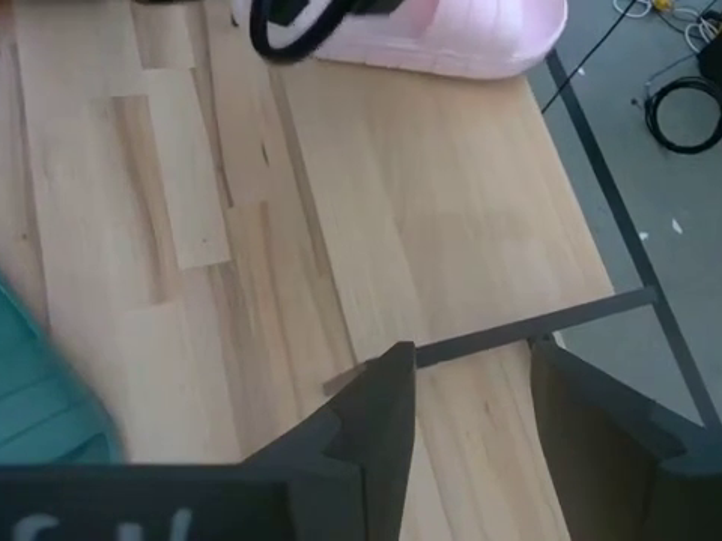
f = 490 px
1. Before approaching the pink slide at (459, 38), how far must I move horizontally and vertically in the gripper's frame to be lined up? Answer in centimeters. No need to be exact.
right 1, then up 9
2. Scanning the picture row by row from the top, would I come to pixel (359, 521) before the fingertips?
no
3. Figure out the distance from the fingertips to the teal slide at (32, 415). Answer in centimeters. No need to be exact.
33
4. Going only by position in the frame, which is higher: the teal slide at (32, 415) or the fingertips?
the fingertips
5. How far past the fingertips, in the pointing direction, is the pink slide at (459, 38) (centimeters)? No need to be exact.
28
